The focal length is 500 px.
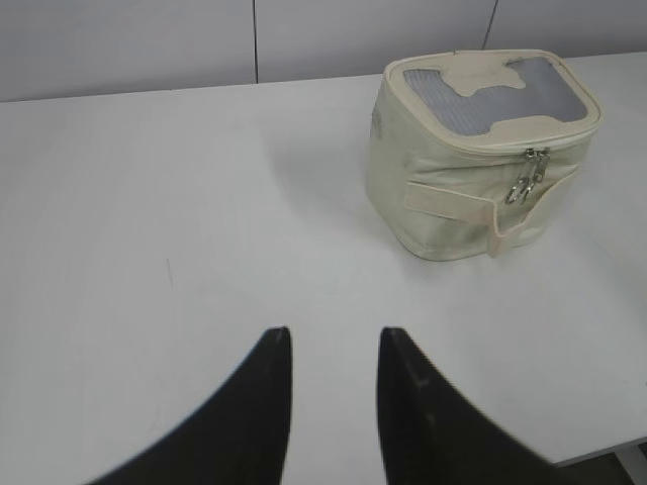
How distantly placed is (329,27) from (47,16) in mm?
364

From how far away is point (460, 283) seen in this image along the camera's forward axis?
0.465 metres

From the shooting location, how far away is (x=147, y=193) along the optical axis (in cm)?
53.4

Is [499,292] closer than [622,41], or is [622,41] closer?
[499,292]

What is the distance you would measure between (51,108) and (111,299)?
1.129 feet

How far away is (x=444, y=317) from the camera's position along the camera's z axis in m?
0.436

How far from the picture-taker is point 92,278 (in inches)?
17.61

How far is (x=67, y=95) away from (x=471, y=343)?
0.600 meters

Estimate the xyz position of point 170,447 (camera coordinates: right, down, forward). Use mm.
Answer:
(-22, 31, 71)

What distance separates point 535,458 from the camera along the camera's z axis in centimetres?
6.9

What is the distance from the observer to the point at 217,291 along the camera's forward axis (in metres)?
0.443

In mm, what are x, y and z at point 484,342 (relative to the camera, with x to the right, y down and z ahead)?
(136, 98, 420)

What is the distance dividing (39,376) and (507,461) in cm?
39.9

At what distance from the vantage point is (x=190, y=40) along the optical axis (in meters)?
0.673

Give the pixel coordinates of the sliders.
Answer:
(532, 173)

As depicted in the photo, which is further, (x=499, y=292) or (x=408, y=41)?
(x=408, y=41)

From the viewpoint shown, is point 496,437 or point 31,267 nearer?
point 496,437

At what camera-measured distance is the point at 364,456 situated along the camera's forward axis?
13.61 inches
